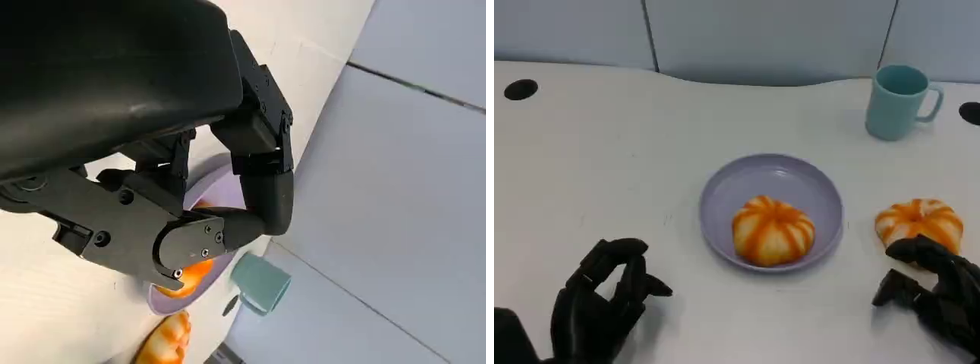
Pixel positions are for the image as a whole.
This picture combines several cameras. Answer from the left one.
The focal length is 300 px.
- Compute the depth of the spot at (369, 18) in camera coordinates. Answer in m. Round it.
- 0.50 m.
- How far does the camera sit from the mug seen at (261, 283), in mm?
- 523 mm.
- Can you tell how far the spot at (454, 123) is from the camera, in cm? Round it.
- 45 cm.
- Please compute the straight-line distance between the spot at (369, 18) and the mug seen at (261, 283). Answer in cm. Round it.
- 50 cm.
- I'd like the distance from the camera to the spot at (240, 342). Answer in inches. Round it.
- 30 in.
